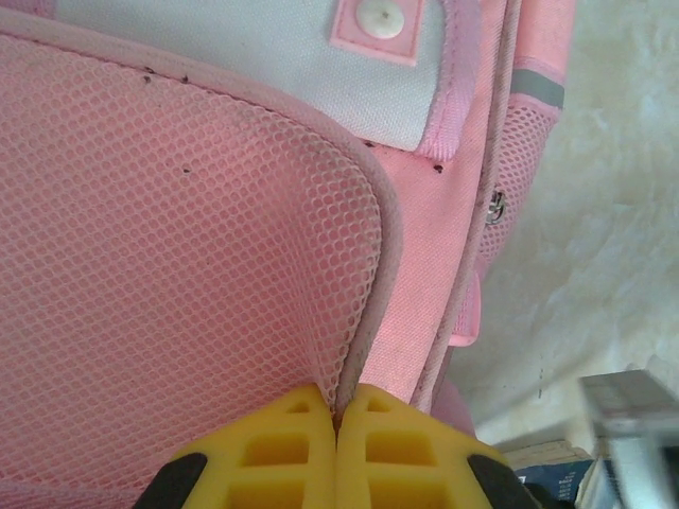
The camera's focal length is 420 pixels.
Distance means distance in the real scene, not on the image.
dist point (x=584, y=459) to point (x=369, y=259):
28.2 cm
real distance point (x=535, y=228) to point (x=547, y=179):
3.1 cm
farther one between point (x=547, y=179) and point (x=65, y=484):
point (x=547, y=179)
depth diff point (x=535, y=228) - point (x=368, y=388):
16.9 cm
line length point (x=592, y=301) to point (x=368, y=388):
26.1 cm
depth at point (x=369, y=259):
8.0 cm
